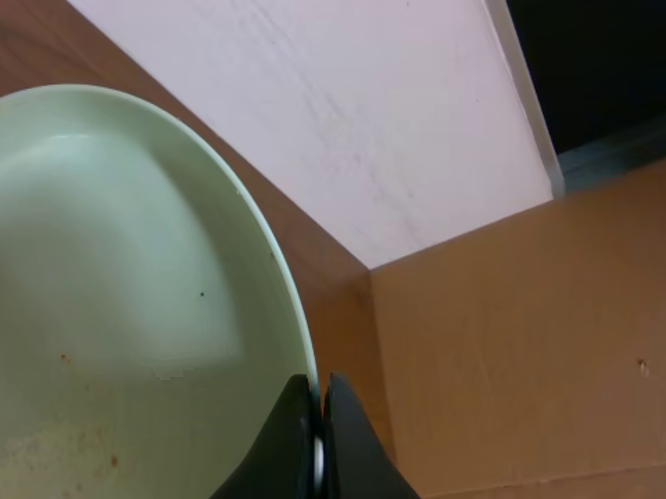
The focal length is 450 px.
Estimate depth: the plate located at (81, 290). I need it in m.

0.119 m

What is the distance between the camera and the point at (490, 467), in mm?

663 mm

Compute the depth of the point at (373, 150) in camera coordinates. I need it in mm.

661 mm

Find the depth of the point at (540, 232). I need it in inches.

30.6 in

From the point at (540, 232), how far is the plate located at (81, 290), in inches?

30.8 in

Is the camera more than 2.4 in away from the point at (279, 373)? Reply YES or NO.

YES

